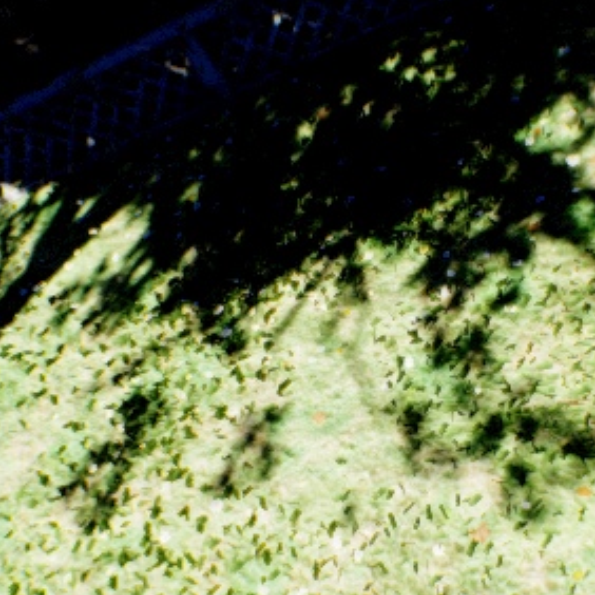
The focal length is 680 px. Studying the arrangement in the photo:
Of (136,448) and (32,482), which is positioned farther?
(32,482)

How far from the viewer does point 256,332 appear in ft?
19.3

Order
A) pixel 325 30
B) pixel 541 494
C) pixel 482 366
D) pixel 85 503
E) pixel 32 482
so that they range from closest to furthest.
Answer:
1. pixel 541 494
2. pixel 482 366
3. pixel 85 503
4. pixel 32 482
5. pixel 325 30

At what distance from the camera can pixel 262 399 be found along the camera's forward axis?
5488mm

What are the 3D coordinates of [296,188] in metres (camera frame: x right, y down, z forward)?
(0.04, -1.00, 6.76)

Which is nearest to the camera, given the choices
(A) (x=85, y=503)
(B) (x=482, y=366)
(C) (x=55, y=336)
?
(B) (x=482, y=366)

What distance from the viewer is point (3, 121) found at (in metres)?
8.41

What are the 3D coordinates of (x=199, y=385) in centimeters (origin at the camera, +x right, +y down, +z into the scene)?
(-80, 78, 591)

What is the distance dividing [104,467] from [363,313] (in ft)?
8.33

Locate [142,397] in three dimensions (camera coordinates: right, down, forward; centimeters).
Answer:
(-130, 91, 610)

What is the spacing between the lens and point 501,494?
408cm

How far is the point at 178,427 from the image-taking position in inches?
226

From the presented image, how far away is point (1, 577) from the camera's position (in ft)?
18.6

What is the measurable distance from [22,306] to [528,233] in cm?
536

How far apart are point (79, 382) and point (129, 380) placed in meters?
0.64

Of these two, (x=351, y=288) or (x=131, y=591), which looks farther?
(x=351, y=288)

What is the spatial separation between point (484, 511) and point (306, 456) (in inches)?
56.6

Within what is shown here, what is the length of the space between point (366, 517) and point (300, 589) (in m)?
0.63

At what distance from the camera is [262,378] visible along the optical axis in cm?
557

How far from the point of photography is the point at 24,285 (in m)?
8.02

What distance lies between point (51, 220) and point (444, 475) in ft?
19.6

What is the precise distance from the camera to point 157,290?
273 inches
